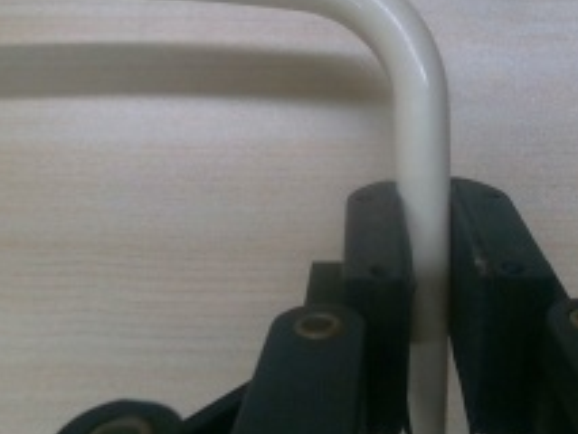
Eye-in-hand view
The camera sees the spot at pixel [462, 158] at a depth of 135 mm.
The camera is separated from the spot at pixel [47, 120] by 154 mm.
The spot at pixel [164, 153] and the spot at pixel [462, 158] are 72 mm apart.
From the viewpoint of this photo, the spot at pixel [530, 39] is 131 mm away.
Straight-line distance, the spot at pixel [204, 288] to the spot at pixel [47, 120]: 58 mm.
